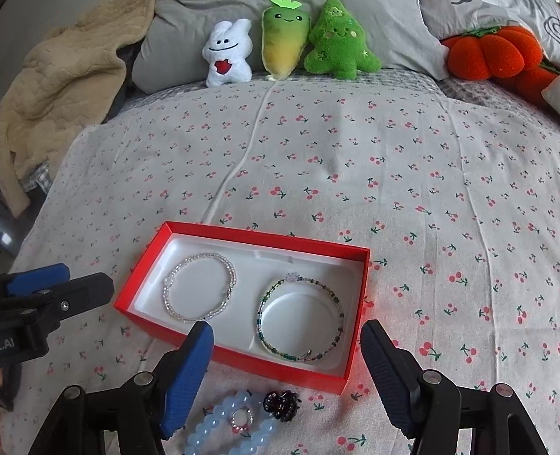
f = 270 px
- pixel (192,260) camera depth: 21.8 centimetres.
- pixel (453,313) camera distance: 17.9 centimetres.
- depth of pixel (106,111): 63.5 centimetres.
